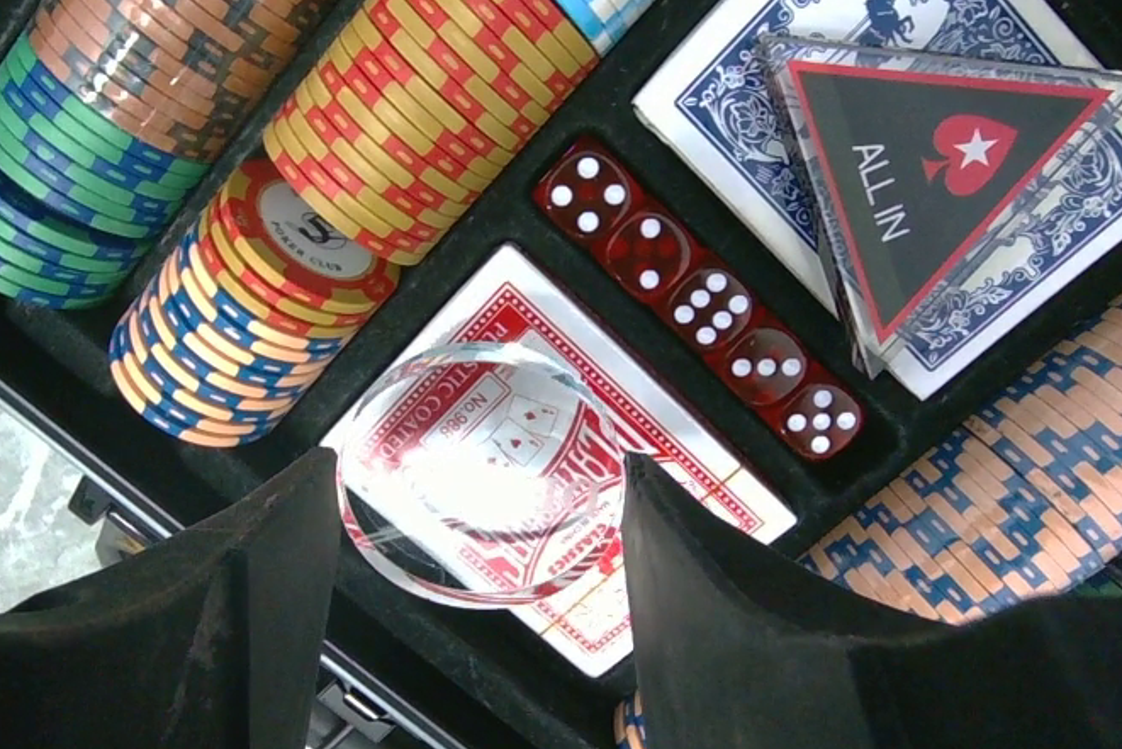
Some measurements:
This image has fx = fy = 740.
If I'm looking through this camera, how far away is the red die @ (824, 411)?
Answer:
Roughly 16.2 cm from the viewpoint.
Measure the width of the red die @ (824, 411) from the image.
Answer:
1.6 cm wide.
